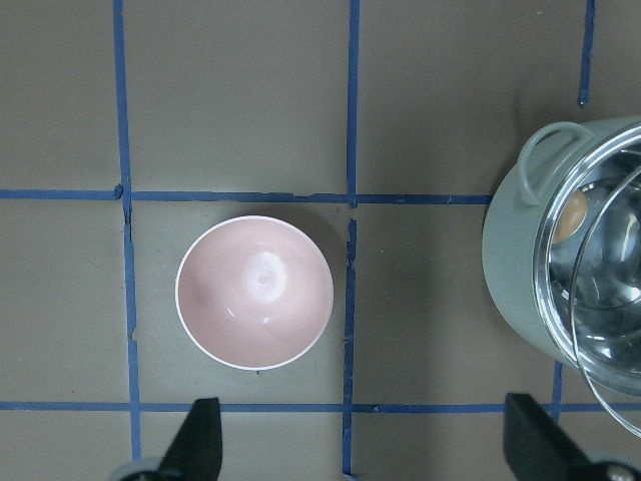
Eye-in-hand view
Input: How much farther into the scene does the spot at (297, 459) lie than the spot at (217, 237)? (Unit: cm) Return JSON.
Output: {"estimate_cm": 7.9}
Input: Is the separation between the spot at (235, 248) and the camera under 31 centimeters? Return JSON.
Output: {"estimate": false}
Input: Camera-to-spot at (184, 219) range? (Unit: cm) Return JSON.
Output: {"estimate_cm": 49.4}
